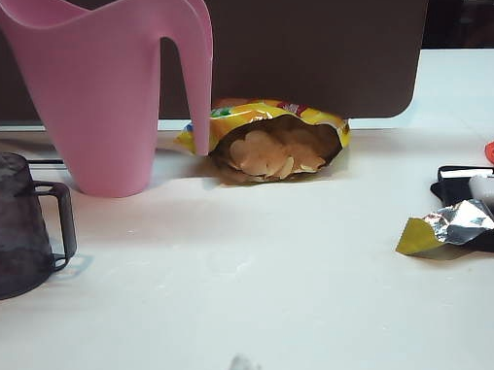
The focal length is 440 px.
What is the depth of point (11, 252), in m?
0.34
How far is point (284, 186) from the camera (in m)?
0.53
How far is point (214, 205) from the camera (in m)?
0.49
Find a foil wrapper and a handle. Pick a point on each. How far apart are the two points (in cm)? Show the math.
Foil wrapper: pixel (457, 223), depth ≈ 39.5 cm
Handle: pixel (57, 189), depth ≈ 35.4 cm
Gap in the image plane ≈ 33.8 cm
Depth gap = 39.5 - 35.4 = 4.1 cm
Straight-line distance = √(gap in the image plane² + depth gap²) = √(33.8² + 4.1²) = 34.0 cm
